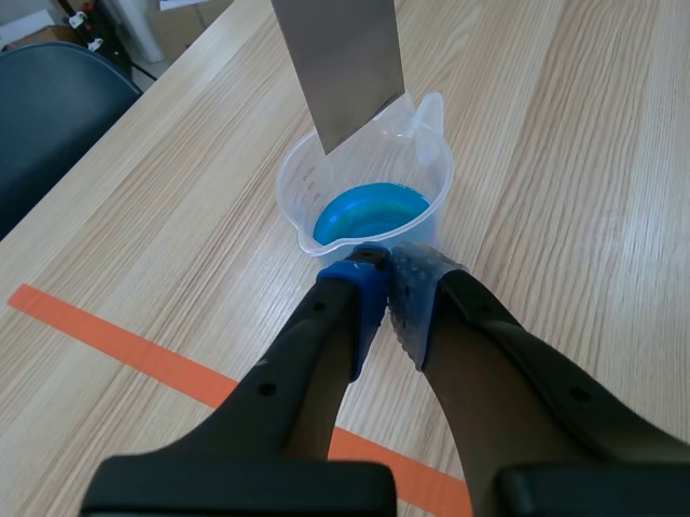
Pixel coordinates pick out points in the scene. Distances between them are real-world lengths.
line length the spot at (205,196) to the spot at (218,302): 0.11m
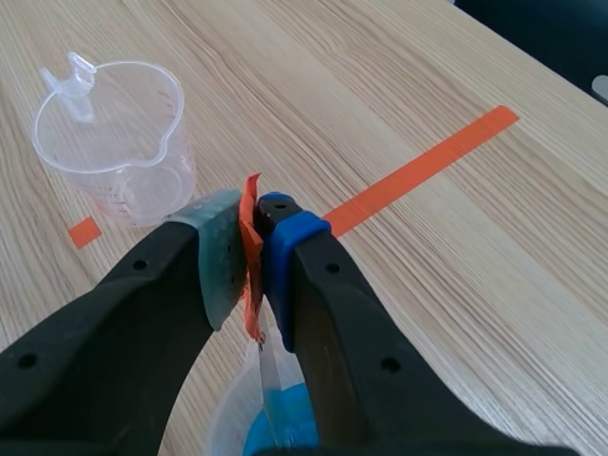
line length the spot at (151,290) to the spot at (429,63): 0.39m
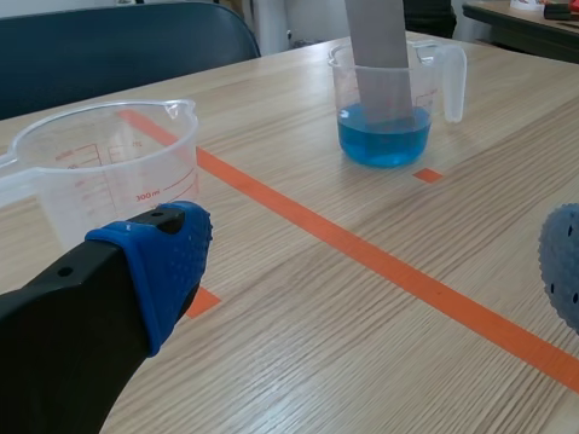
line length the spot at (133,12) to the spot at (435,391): 0.66m
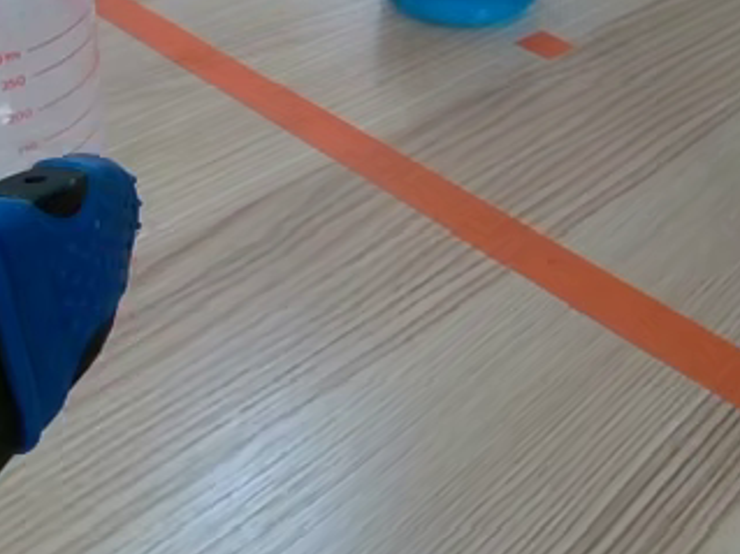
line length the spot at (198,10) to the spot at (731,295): 0.26m
